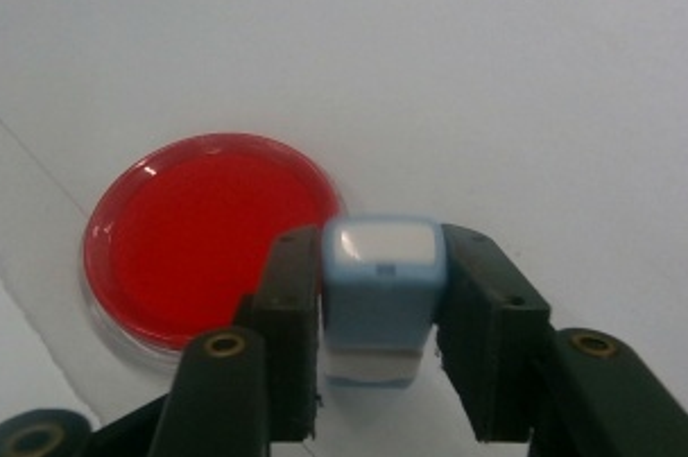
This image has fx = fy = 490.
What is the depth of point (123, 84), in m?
0.205
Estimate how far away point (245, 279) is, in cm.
13.8
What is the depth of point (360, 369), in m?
0.119
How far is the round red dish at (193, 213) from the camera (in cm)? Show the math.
True span ≈ 7.3 cm
Edges: (110, 316), (279, 143)
Span in pixels = √((279 - 110)² + (316 - 143)²) = 242 px
Distance from the camera = focal length · true span / span in pixels = 490 · 7.3 / 242 = 14.8 cm
